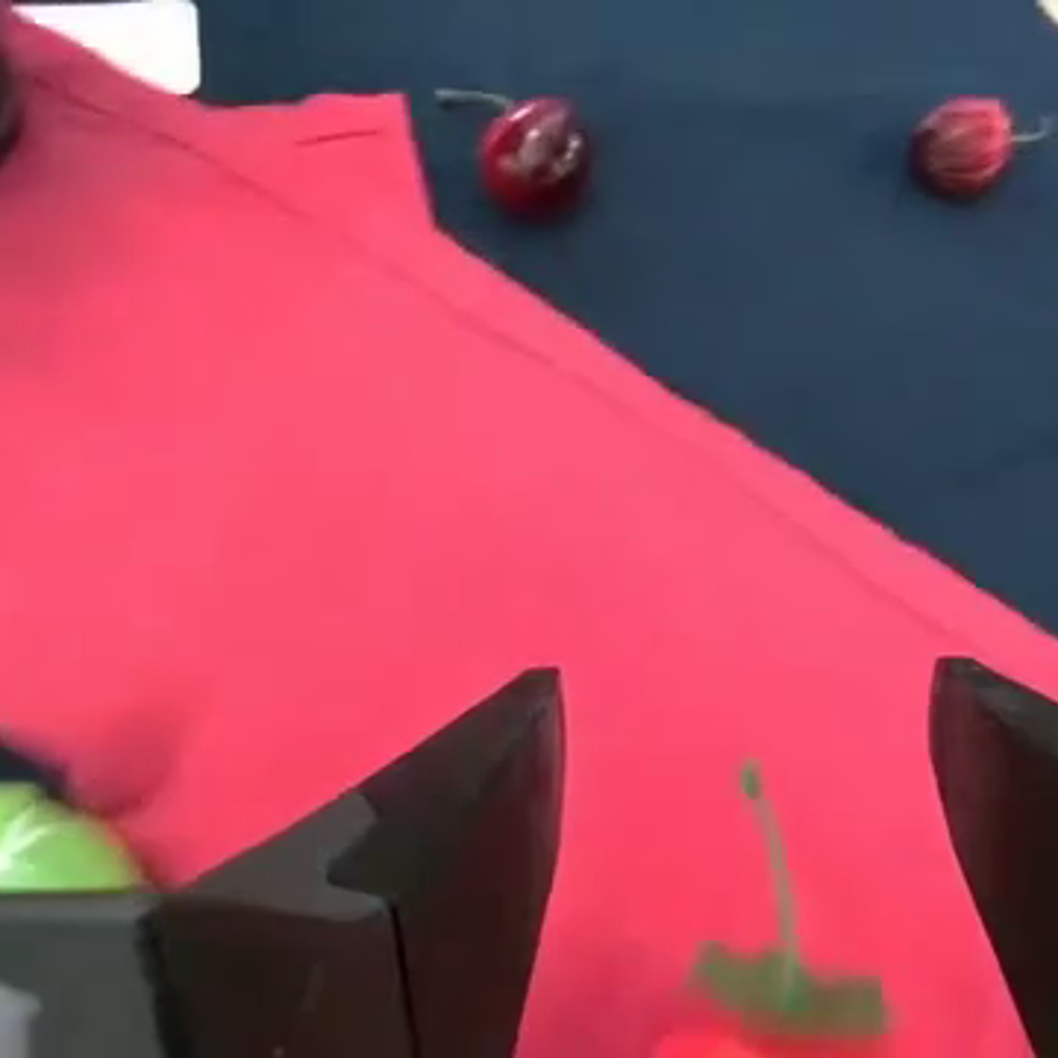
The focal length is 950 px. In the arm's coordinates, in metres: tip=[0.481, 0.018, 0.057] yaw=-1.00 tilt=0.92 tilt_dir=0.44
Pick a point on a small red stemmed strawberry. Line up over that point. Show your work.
Small red stemmed strawberry: at (800, 1012)
Where the gripper would land: (670, 821)
Error right in the picture: about 0.020 m
Error up in the picture: about -0.027 m
Picture right, in the arm's axes = (cos(yaw), sin(yaw)) = (cos(-1.00), sin(-1.00)) = (0.540, -0.841)
Picture up, in the arm's axes = (-sin(yaw), cos(yaw)) = (0.841, 0.540)
Move = error right * picture right + error up * picture up = 0.020 * (0.540, -0.841) + (-0.027) * (0.841, 0.540) = (-0.012, -0.031) m
Target = tip + move = (0.481, 0.018) + (-0.012, -0.031) = (0.469, -0.013) m
Distance to move = sqrt((-0.012)^2 + (-0.031)^2) = 0.033 m
Lined up already (within 0.02 m)? 0.033 >= 0.02, so no
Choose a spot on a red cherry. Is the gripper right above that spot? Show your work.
Red cherry: at (962, 142)
Where the gripper would land: (670, 821)
Error right in the picture: about 0.068 m
Error up in the picture: about 0.158 m
Picture right, in the arm's axes = (cos(yaw), sin(yaw)) = (cos(-1.00), sin(-1.00)) = (0.540, -0.841)
Picture up, in the arm's axes = (-sin(yaw), cos(yaw)) = (0.841, 0.540)
Move = error right * picture right + error up * picture up = 0.068 * (0.540, -0.841) + 0.158 * (0.841, 0.540) = (0.170, 0.028) m
Target = tip + move = (0.481, 0.018) + (0.170, 0.028) = (0.651, 0.046) m
Distance to move = sqrt(0.170^2 + 0.028^2) = 0.172 m
Lined up (within 0.02 m)? 0.172 >= 0.02, so no
